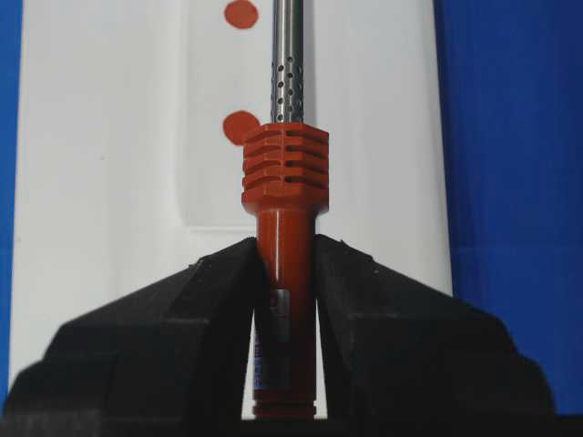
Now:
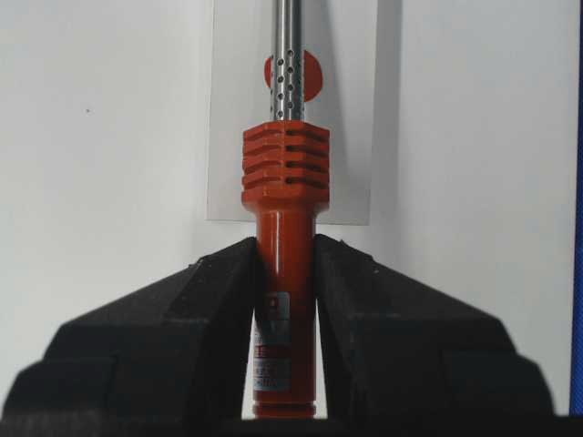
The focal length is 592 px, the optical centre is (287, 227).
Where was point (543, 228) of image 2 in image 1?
[426, 237]
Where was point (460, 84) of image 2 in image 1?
[360, 140]
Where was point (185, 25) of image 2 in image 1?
[170, 106]
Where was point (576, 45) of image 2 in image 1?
[438, 113]
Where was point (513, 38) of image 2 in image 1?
[394, 110]
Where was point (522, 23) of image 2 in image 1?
[400, 100]
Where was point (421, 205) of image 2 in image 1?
[338, 223]
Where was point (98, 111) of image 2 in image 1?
[112, 164]
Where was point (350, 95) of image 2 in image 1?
hidden
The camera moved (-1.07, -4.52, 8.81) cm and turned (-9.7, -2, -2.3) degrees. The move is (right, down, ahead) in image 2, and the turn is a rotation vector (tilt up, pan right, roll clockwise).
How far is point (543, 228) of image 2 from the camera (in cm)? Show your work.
Same point in image 1: (426, 237)
Lens distortion: small
Corrected for the turn = (426, 237) rotated by (9.7, 2, 2.3) degrees = (451, 142)
Parallax in x = 451 - 543 = -92 px
Pixels from centre = 451 - 287 = 164 px
Depth = (focal length * move right - pixels from centre * move ahead) / parallax = (592 * (-1.07) - 164 * 8.81) / (-92) = (-633.44 - 1444.84) / (-92) = -2078.28 / (-92) = 22.6 cm
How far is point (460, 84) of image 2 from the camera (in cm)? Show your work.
Same point in image 1: (360, 140)
Lens distortion: small
Corrected for the turn = (360, 140) rotated by (9.7, 2, 2.3) degrees = (390, 37)
Parallax in x = 390 - 460 = -70 px
Pixels from centre = 390 - 287 = 103 px
Depth = (focal length * move right - pixels from centre * move ahead) / parallax = (592 * (-1.07) - 103 * 8.81) / (-70) = (-633.44 - 907.43) / (-70) = -1540.87 / (-70) = 22.0 cm
